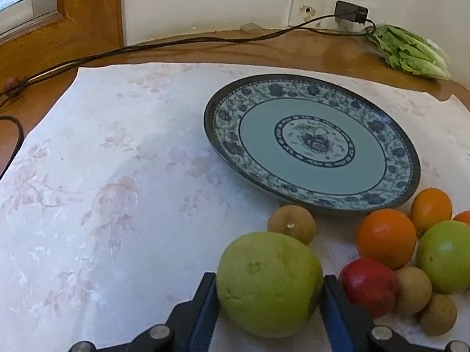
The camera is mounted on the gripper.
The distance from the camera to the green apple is 0.120 meters.
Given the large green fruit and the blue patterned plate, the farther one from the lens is the blue patterned plate.
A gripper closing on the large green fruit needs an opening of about 0.041 meters.
